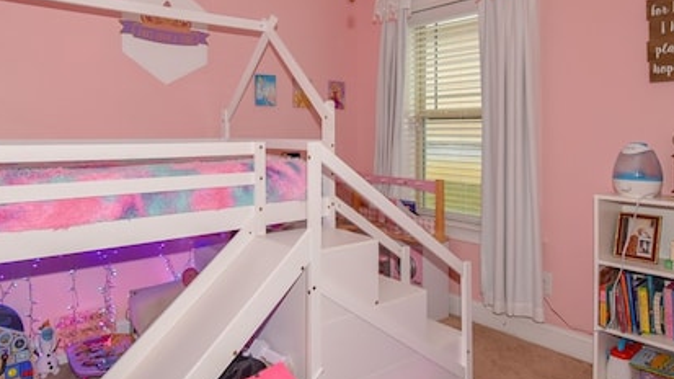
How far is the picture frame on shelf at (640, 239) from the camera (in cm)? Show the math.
Opposite edges: (639, 213), (633, 259)
True span ≈ 23.7 cm
Span in pixels = √((639 − 633)² + (259 − 213)²) = 46 px
Focal length ≈ 490 px
Distance = focal length × true span / span in pixels = 490 × 23.7 / 46 = 252.5 cm
